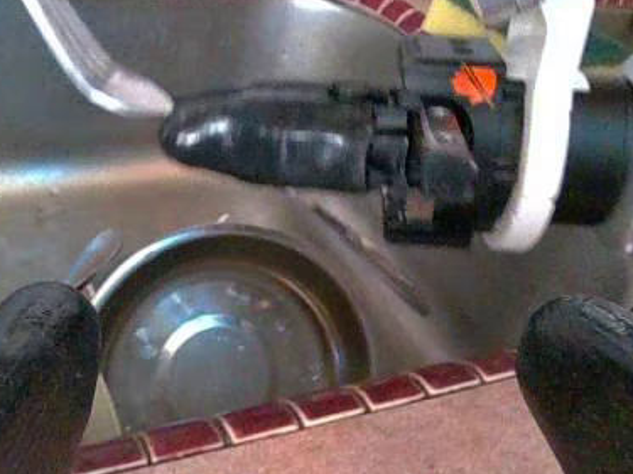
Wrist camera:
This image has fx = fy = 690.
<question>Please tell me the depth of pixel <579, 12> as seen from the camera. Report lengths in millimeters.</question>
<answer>Depth: 183 mm.</answer>
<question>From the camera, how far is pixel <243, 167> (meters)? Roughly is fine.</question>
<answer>Somewhere near 0.21 m.</answer>
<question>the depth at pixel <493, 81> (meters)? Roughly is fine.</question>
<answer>I'd say 0.20 m.</answer>
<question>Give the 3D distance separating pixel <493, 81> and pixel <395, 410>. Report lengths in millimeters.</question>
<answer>It's about 96 mm.</answer>
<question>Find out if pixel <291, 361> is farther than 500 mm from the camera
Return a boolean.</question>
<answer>False</answer>
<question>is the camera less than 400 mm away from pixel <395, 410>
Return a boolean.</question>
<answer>True</answer>
